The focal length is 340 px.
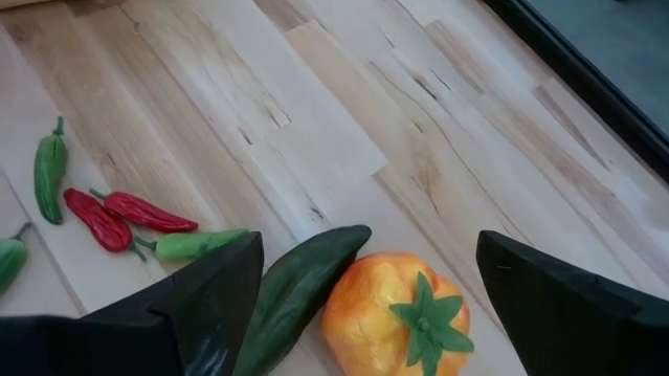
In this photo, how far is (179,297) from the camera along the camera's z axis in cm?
6.5

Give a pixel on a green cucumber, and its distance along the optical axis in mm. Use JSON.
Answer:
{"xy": [298, 287], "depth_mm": 198}

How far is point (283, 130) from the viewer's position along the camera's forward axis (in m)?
0.265

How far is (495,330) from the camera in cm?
23.9

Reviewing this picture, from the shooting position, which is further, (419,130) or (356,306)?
(419,130)

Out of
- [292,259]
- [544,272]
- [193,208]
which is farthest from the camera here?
[193,208]

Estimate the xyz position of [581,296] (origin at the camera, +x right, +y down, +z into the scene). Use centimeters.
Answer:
(4.8, 2.1, 6.5)

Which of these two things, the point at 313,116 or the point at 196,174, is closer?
the point at 196,174

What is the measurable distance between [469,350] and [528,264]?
0.106 meters

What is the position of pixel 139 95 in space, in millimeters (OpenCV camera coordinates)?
(-144, -68, 252)

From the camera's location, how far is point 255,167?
0.817 feet

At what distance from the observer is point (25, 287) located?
195 mm

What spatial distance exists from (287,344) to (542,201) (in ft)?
0.794

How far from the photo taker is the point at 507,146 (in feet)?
0.995

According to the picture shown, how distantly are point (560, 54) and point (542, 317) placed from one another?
366 millimetres

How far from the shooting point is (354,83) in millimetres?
295

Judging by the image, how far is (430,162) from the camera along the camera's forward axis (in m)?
0.280

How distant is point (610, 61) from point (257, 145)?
2307 mm
